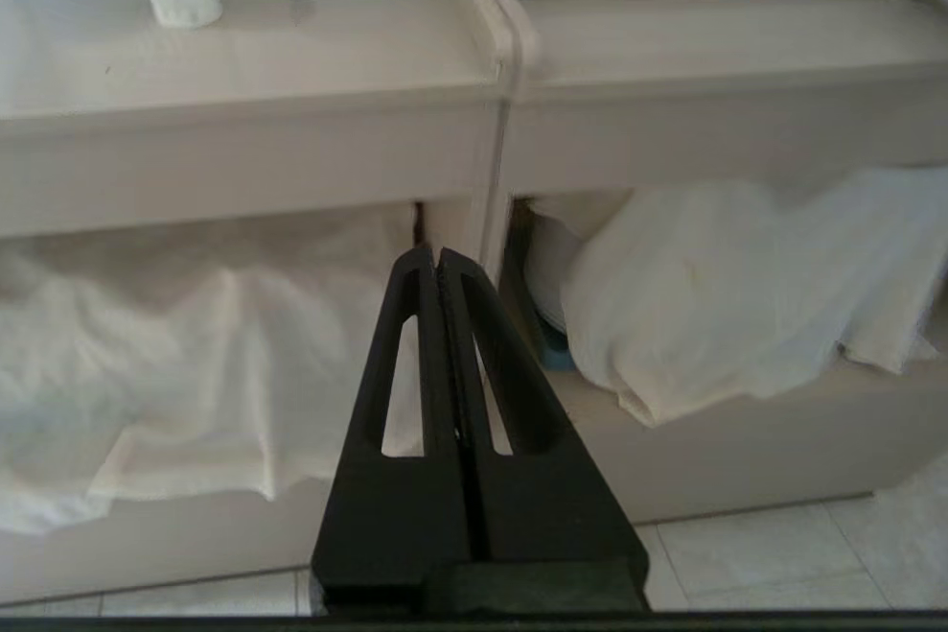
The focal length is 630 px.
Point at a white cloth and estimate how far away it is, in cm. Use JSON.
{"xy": [741, 273], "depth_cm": 74.6}
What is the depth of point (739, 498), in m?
1.06
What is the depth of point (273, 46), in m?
0.47
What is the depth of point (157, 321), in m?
0.70
